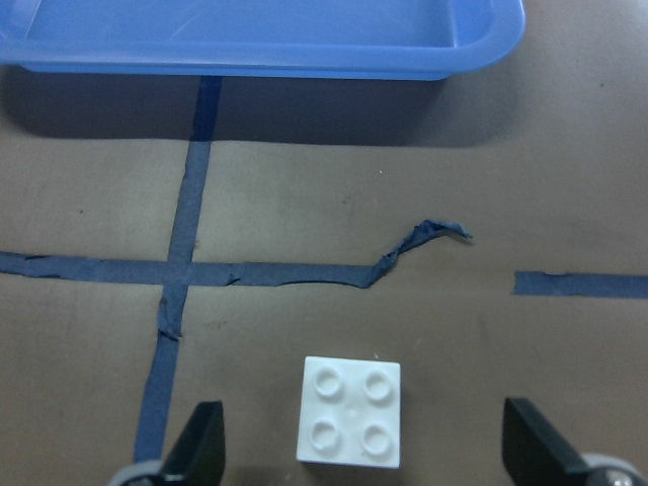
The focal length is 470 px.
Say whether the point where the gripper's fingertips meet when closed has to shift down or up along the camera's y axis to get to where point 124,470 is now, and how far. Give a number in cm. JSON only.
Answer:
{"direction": "down", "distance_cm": 1.9}

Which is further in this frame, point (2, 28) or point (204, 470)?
point (2, 28)

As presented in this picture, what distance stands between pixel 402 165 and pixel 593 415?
12.3cm

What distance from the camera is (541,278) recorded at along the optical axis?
0.188 metres

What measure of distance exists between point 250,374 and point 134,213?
0.283 feet

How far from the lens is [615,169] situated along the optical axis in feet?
0.691

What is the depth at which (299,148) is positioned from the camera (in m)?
0.214

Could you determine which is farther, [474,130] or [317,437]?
[474,130]

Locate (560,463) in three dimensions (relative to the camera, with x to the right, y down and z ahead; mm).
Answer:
(54, 53, 110)

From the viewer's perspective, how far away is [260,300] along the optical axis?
7.25 inches

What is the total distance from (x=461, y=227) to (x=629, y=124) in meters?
0.104

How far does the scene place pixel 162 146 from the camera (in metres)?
0.214

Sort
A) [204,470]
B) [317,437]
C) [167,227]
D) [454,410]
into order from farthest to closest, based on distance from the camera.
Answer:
1. [167,227]
2. [454,410]
3. [317,437]
4. [204,470]

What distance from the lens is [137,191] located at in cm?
20.4

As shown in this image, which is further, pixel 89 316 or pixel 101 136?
pixel 101 136

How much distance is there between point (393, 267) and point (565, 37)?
0.163 m

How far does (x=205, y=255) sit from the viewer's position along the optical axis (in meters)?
0.192

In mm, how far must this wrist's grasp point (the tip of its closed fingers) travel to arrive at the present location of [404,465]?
23

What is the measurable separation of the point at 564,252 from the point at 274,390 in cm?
12.9

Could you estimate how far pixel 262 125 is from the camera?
0.719 ft

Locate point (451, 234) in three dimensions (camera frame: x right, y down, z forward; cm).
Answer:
(5.1, -0.2, 19.7)

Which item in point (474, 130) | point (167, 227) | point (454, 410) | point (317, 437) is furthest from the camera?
point (474, 130)

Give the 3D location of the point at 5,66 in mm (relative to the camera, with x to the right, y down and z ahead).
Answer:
(-163, -87, 233)

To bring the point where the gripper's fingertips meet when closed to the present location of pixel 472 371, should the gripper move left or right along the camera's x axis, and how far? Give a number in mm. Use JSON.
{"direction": "right", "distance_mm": 42}

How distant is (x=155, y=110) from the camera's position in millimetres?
223

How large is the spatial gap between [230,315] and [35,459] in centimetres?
8.1

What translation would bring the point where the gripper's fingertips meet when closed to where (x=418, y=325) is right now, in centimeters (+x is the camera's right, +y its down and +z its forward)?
(2.3, -2.7, 2.1)
